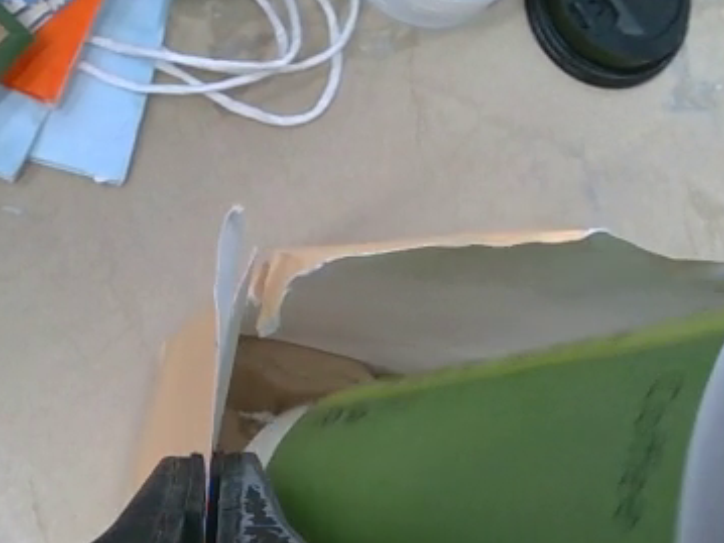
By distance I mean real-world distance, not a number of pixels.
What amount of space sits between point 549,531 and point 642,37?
413 millimetres

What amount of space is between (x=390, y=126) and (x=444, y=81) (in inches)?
1.50

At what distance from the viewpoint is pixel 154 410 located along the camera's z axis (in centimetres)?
37.8

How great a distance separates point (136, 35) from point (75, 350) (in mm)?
148

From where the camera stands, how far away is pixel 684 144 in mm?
482

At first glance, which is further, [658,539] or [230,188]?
[230,188]

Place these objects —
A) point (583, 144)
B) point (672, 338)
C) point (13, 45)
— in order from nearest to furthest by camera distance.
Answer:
point (672, 338) → point (13, 45) → point (583, 144)

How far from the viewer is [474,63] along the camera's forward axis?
17.94 inches

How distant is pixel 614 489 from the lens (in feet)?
0.317

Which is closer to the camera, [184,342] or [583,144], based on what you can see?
[184,342]

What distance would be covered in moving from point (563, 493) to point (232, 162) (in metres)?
0.330

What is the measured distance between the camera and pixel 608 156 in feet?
1.536

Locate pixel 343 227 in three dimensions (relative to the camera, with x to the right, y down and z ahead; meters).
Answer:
(-0.010, -0.021, 0.421)

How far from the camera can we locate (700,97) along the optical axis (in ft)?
1.608

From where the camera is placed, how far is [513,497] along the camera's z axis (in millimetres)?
106

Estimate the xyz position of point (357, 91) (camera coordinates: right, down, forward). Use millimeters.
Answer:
(-4, -88, 435)

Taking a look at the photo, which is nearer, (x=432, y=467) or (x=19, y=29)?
(x=432, y=467)

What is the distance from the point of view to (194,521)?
106 mm

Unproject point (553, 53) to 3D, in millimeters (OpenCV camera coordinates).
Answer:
(95, -110, 462)

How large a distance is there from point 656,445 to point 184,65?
14.09 inches

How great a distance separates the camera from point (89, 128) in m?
0.387

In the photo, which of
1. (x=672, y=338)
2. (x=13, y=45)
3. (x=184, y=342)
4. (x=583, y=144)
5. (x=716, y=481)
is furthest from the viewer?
(x=583, y=144)

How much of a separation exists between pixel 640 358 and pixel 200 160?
32.3cm
